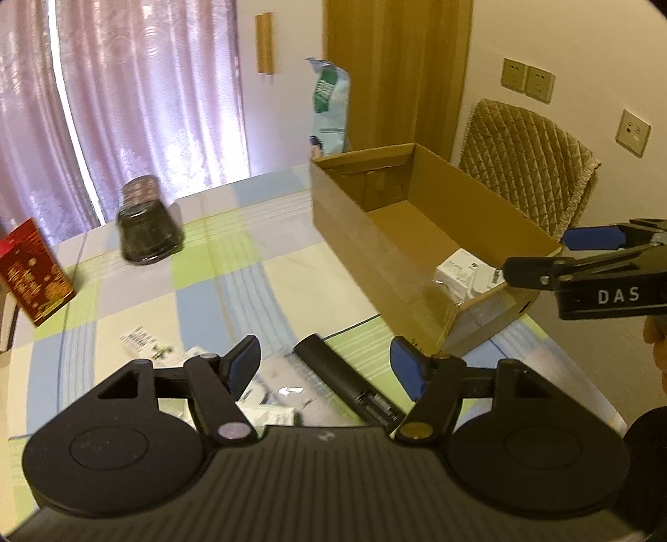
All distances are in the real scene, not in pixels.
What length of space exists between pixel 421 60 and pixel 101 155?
1349 millimetres

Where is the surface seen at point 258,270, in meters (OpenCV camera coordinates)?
(-0.104, 0.007, 0.470)

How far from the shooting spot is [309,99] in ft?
2.37

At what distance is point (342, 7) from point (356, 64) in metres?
0.15

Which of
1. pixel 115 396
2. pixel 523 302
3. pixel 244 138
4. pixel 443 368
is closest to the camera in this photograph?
pixel 115 396

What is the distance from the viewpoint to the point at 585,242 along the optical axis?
0.18 meters

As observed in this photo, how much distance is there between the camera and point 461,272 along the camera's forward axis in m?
0.43

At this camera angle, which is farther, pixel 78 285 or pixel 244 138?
pixel 244 138

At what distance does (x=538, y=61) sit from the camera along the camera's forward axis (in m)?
0.54

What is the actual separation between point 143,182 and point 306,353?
0.45 metres

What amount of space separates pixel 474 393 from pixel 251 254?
0.45 metres

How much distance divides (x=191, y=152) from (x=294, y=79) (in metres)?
0.80

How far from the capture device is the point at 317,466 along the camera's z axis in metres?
0.05

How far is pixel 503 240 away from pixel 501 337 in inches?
5.73

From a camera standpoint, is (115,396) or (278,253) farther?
(278,253)

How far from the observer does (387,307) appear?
381mm

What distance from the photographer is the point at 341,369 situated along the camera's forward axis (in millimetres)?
338

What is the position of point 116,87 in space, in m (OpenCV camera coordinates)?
(-0.905, -0.768, 0.948)

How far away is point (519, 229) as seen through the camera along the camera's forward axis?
0.38 meters

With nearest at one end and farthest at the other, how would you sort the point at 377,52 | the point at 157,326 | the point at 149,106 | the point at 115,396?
1. the point at 115,396
2. the point at 157,326
3. the point at 377,52
4. the point at 149,106

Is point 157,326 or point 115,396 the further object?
point 157,326

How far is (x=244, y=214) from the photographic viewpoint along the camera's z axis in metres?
0.58

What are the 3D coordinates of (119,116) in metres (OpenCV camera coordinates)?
(-0.917, -0.662, 1.037)
